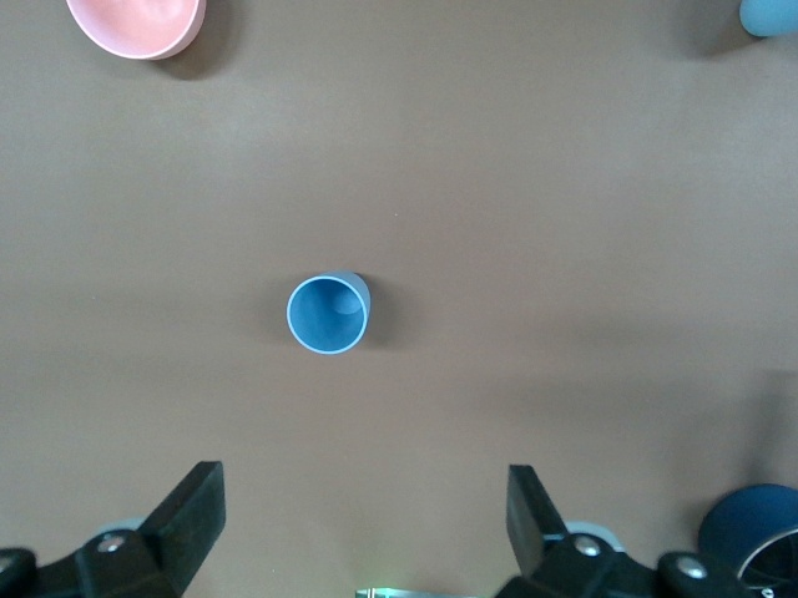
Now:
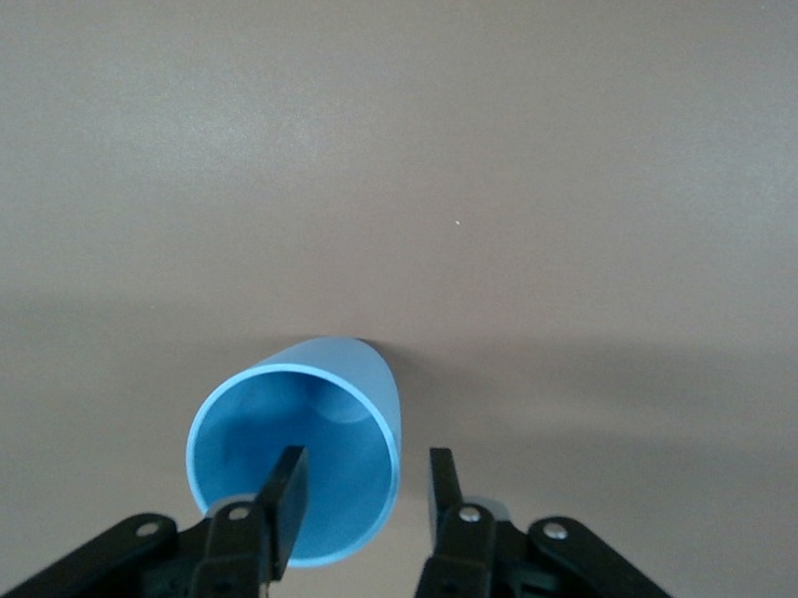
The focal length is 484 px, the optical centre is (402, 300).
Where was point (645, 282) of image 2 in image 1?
[487, 238]
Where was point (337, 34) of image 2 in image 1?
[334, 126]
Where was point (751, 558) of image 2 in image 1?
[548, 371]
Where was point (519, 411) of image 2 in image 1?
[431, 304]
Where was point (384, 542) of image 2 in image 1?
[370, 373]
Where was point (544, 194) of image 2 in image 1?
[436, 199]
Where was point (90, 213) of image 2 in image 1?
[217, 216]
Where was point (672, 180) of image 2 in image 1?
[496, 189]
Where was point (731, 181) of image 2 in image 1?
[524, 189]
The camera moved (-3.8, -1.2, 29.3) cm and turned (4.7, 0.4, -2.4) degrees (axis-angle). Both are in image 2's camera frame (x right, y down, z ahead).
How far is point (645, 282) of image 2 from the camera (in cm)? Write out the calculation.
In image 1: (487, 238)
Lens distortion: small
Without the rotation = (487, 238) rotated by (-4.7, -0.4, 2.4) degrees = (485, 282)
Disparity in x = 485 - 645 = -160 px
Pixels from centre = 485 - 402 = 83 px
Depth = (focal length * move right - pixels from centre * move ahead) / disparity = (484 * (-3.8) - 83 * 29.3) / (-160) = (-1839.2 - 2431.9) / (-160) = -4271.1 / (-160) = 26.7 cm
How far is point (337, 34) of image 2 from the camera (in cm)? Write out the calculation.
In image 1: (334, 126)
Lens distortion: small
Without the rotation = (334, 126) rotated by (-4.7, -0.4, 2.4) degrees = (339, 167)
Disparity in y = 167 - 34 = 133 px
Pixels from centre = 167 - 300 = -133 px
Depth = (focal length * move down - pixels from centre * move ahead) / disparity = (484 * (-1.2) - (-133) * 29.3) / 133 = (-580.8 - (-3896.9)) / 133 = 3316.1 / 133 = 24.9 cm
